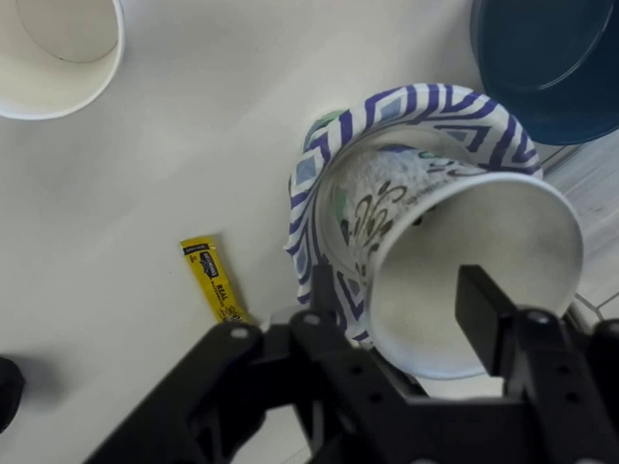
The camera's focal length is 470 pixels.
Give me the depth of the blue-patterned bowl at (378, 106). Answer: 0.224m
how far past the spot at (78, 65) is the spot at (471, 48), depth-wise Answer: 0.060m
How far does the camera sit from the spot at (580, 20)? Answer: 0.378m
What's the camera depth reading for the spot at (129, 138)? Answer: 0.347m
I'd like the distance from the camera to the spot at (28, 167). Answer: 0.341m
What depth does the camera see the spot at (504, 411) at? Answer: 0.093m
